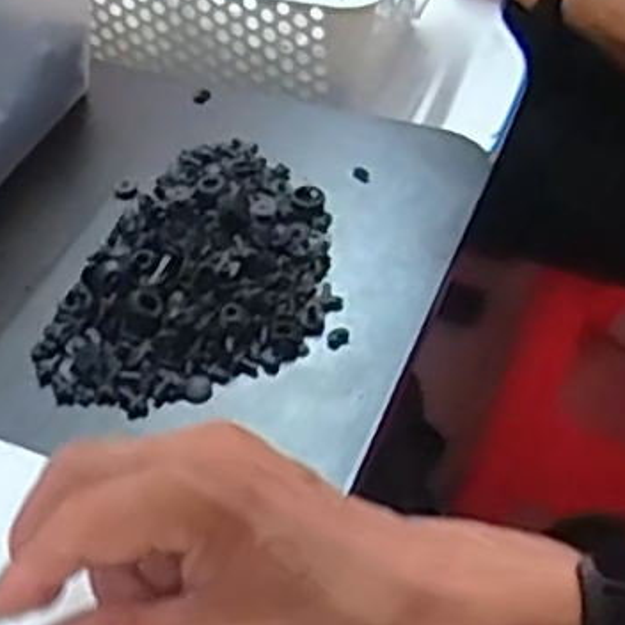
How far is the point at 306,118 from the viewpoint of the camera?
1.984 ft

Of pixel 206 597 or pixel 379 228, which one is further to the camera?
pixel 379 228

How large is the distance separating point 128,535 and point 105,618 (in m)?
0.036

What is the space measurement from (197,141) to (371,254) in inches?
5.11

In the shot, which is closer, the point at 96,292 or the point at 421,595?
the point at 421,595

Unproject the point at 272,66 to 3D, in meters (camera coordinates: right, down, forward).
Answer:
(-0.027, -0.163, 0.717)

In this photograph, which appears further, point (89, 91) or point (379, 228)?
point (89, 91)

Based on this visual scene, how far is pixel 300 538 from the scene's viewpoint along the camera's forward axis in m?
0.318

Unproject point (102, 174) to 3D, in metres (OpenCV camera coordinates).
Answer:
(-0.116, -0.076, 0.595)

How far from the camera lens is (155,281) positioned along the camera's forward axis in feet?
1.611

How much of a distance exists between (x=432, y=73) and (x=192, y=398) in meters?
0.433

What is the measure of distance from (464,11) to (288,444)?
20.28 inches

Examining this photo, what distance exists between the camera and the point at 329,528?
327 millimetres

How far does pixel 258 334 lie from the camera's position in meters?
0.477

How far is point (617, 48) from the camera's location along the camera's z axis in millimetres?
792

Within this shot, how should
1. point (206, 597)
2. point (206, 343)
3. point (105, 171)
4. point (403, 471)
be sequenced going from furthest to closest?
point (403, 471)
point (105, 171)
point (206, 343)
point (206, 597)

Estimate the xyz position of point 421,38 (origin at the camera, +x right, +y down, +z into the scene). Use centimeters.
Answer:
(8.3, -20.8, 82.3)

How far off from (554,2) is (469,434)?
70.7 centimetres

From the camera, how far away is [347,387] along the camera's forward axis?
1.540 ft

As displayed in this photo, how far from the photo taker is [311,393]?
0.468 m

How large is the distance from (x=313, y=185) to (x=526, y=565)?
254mm

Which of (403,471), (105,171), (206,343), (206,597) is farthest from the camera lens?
(403,471)

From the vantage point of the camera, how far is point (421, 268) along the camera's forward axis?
520 mm
